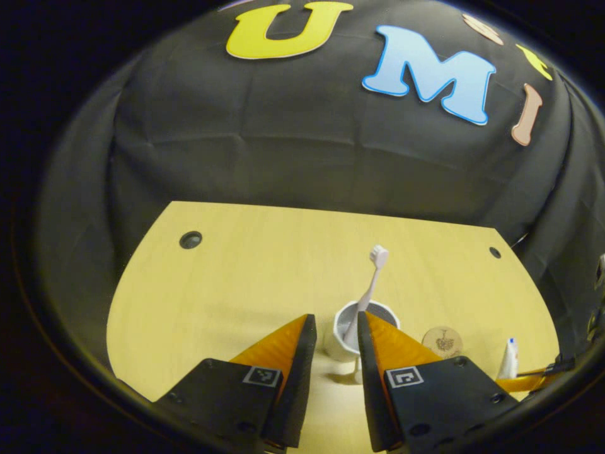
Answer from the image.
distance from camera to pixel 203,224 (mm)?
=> Approximately 492 millimeters.
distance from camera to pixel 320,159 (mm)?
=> Approximately 510 millimeters.
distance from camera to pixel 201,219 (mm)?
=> Approximately 511 millimeters.
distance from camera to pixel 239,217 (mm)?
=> Approximately 525 millimeters.
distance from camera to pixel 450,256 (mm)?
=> Approximately 443 millimeters.
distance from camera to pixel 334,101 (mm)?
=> Approximately 409 millimeters.
